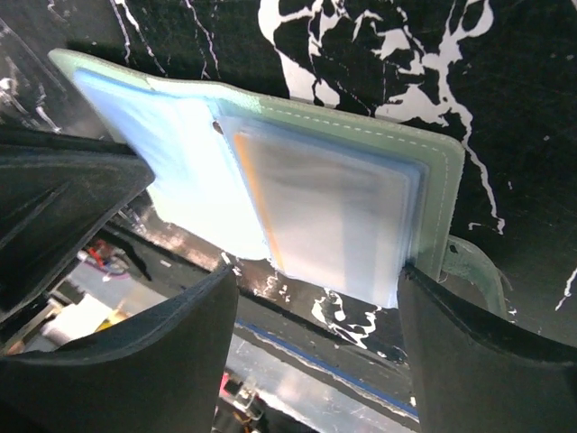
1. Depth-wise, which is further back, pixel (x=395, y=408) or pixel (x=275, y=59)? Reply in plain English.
It's pixel (x=395, y=408).
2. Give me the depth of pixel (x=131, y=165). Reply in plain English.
Its depth is about 0.178 m.
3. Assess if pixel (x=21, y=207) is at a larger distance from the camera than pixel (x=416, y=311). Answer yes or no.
Yes
